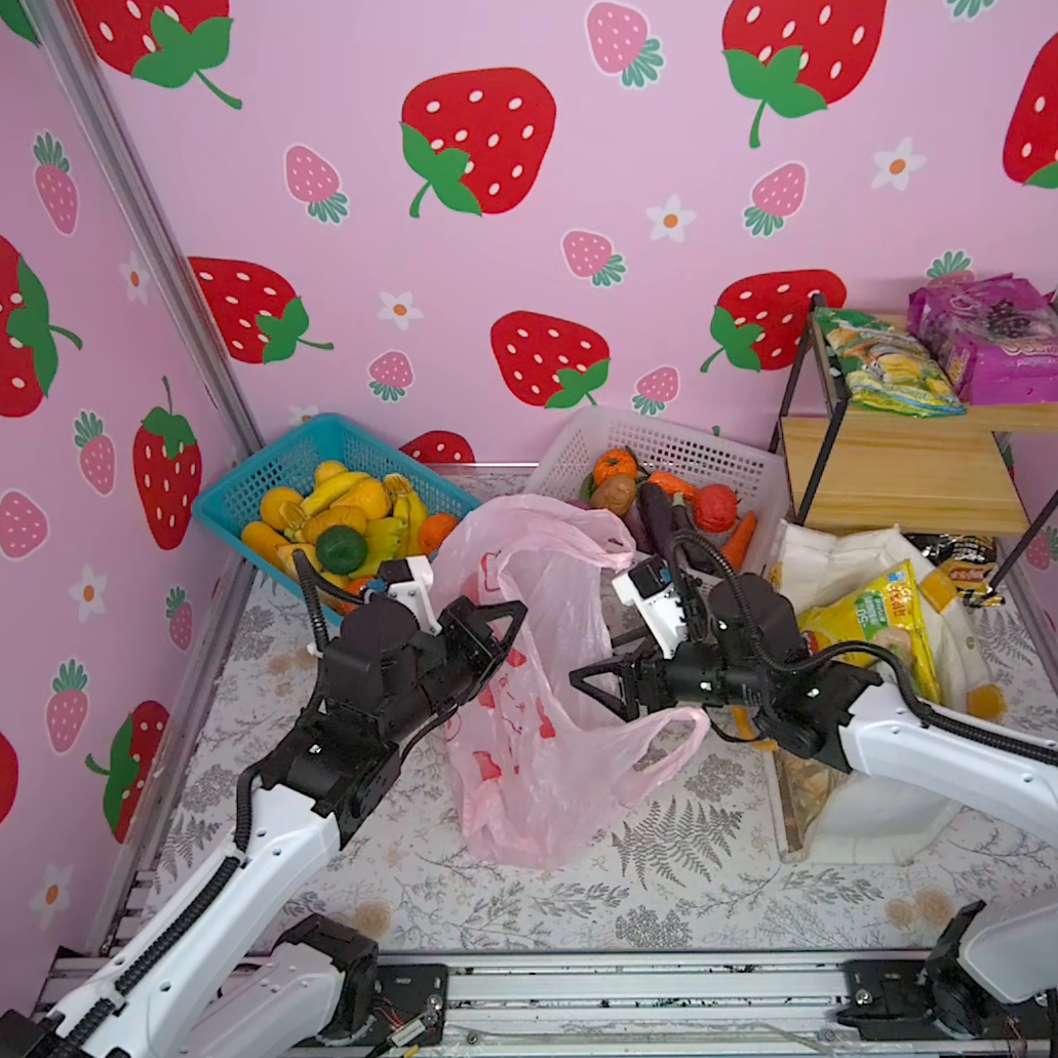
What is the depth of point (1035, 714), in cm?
96.8
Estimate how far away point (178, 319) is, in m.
1.014
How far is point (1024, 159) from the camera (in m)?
0.907
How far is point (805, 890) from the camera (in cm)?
82.6
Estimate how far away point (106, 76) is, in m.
0.822
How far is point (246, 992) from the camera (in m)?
0.571
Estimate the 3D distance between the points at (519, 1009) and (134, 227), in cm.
100.2
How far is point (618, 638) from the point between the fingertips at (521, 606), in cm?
10.4
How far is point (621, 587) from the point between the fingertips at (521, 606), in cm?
11.4
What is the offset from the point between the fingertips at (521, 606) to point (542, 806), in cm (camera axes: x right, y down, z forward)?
2.0, 20.9, 1.7
